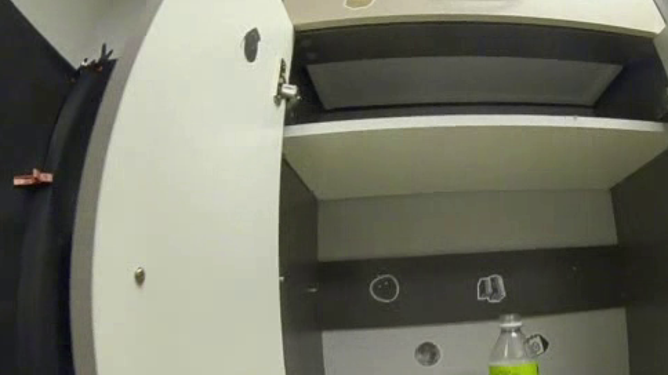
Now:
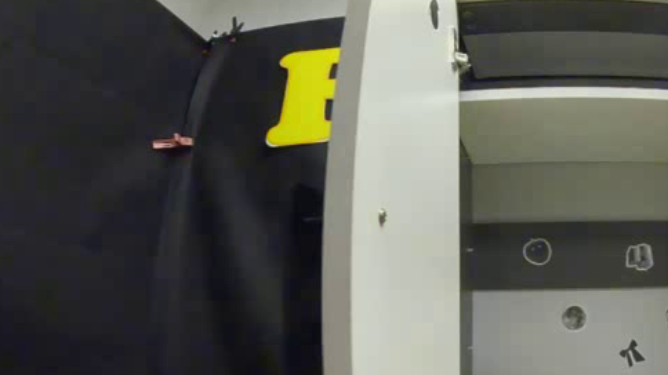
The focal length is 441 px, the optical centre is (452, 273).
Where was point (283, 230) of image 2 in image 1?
hidden
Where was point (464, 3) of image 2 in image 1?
[303, 31]
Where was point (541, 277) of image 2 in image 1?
[391, 314]
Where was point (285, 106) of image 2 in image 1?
hidden
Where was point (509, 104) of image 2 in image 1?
[347, 136]
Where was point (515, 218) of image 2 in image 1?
[364, 255]
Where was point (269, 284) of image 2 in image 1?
hidden
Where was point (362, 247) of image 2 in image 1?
[110, 312]
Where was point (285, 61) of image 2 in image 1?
hidden
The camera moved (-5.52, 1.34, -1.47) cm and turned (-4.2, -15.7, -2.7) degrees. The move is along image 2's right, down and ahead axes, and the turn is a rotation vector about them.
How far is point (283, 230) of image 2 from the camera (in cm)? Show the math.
Same point in image 1: hidden, so can't triangulate
Depth by eye ≈ 92.2 cm
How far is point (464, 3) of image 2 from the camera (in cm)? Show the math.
Same point in image 1: (303, 31)
Lens distortion: too large to triangulate
Depth by eye ≈ 46.7 cm
